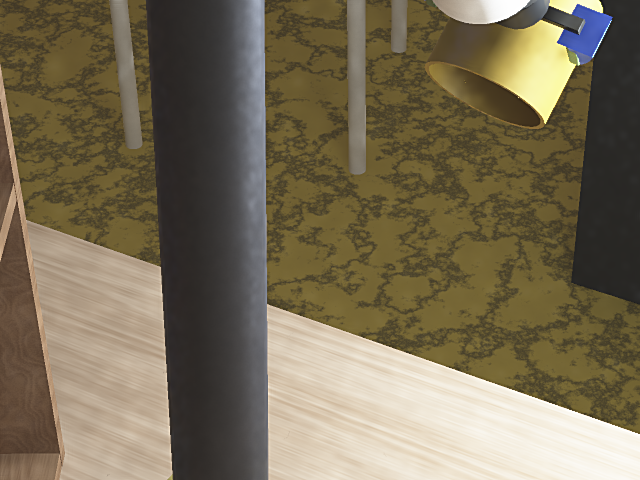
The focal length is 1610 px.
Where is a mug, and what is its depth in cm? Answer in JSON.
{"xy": [505, 64], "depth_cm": 100.7}
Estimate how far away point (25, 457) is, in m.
1.217
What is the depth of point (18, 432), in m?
1.206
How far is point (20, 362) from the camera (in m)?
1.162
